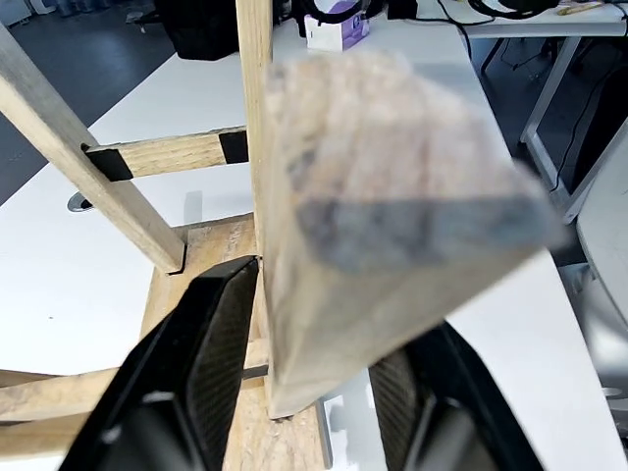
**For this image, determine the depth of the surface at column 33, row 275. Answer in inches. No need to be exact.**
Its depth is about 13 in.

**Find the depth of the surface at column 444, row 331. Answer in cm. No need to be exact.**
Depth: 6 cm.

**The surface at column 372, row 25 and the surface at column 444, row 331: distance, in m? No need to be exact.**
About 0.96 m.

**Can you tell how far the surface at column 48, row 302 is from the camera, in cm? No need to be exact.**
Roughly 31 cm from the viewpoint.

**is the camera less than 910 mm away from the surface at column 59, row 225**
yes

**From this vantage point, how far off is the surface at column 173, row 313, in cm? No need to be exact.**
6 cm or so.

